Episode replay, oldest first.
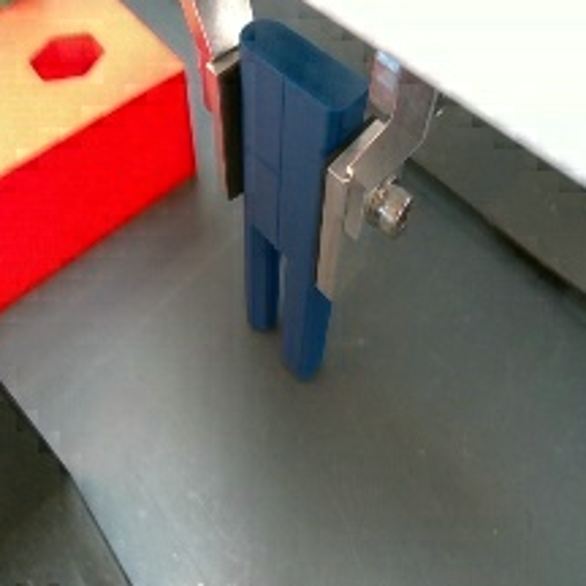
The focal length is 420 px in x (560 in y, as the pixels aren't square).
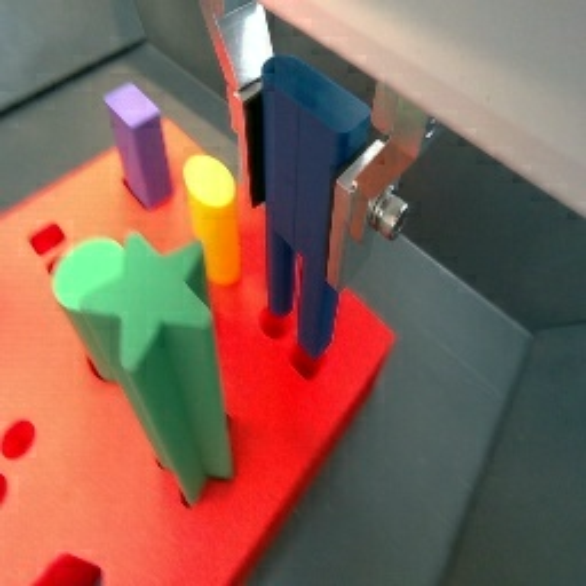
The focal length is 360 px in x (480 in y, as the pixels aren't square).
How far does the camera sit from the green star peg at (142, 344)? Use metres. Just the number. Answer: 0.088
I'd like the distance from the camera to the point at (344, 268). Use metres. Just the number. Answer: 0.134
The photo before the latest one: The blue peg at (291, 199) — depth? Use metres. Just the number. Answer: 0.129
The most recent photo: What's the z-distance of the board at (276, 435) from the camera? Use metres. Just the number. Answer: 0.183
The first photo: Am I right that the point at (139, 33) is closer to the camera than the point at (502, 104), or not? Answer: nope
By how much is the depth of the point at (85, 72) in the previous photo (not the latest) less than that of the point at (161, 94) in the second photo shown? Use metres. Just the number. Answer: 0.178
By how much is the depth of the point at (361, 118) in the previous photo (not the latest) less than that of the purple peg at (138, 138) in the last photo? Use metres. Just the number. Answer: 0.104
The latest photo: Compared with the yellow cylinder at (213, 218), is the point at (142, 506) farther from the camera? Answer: nope
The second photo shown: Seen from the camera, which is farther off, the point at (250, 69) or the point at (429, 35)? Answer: point at (250, 69)
